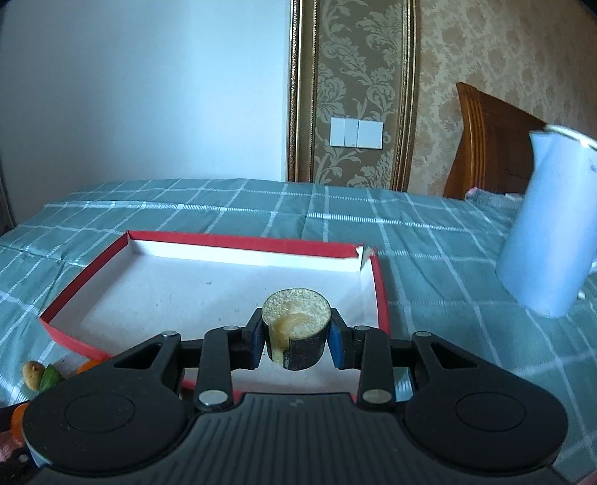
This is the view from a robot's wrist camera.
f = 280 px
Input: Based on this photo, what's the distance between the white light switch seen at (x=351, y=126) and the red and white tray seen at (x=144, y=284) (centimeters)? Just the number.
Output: 74.1
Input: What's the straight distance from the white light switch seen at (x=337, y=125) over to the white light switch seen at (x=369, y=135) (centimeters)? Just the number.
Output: 11.3
